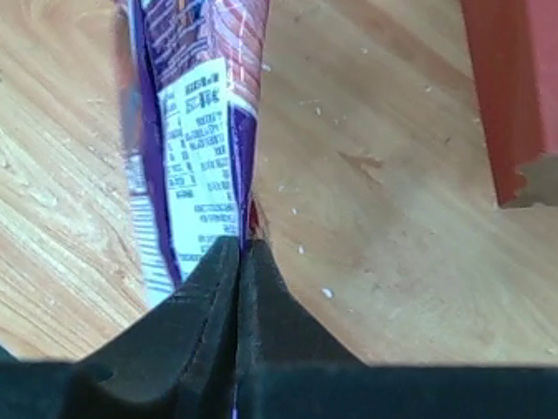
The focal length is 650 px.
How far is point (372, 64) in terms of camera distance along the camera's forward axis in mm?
341

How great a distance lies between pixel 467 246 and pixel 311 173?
0.297 feet

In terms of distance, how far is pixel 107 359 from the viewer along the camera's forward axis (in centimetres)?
8.0

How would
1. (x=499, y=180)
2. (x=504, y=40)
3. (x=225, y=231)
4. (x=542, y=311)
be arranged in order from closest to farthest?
(x=225, y=231) → (x=504, y=40) → (x=499, y=180) → (x=542, y=311)

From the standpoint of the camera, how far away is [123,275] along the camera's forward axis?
355 millimetres

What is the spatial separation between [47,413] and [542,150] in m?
0.18

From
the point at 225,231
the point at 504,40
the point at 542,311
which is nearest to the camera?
the point at 225,231

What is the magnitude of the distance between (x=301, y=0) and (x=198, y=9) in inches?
8.04

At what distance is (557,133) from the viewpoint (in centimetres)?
18.2

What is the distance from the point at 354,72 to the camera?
13.47 inches

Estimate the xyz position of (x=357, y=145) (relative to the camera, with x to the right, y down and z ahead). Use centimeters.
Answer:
(4.2, -3.4, 34.4)

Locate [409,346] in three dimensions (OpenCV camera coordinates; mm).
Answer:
(69, 72, 347)

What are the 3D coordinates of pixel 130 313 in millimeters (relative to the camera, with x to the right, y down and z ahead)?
(-81, 56, 355)

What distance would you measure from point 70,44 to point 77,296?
0.457 ft

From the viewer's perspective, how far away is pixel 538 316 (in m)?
0.34

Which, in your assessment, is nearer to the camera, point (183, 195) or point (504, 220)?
point (183, 195)

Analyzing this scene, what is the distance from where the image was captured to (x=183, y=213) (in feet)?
0.56

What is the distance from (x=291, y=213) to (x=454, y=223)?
86 mm

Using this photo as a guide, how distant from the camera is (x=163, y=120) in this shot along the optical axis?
178 millimetres

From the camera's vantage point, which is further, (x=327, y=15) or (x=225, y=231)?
(x=327, y=15)

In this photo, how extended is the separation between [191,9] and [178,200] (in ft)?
0.16

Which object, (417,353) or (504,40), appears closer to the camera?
(504,40)

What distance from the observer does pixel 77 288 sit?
0.36 metres
